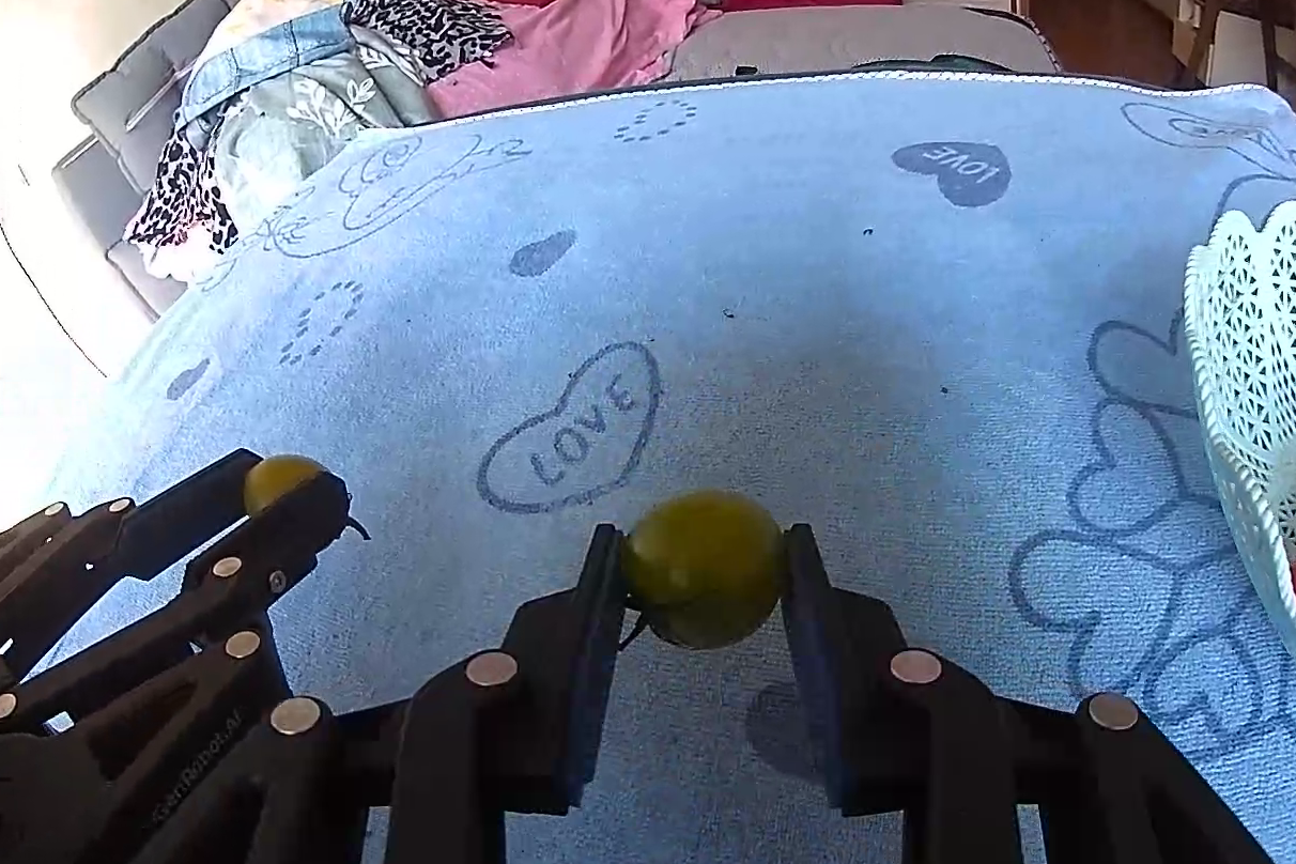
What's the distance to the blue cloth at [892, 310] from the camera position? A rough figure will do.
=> 24 cm
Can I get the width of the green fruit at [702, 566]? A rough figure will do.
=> 3 cm
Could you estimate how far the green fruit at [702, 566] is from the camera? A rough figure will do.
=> 11 cm
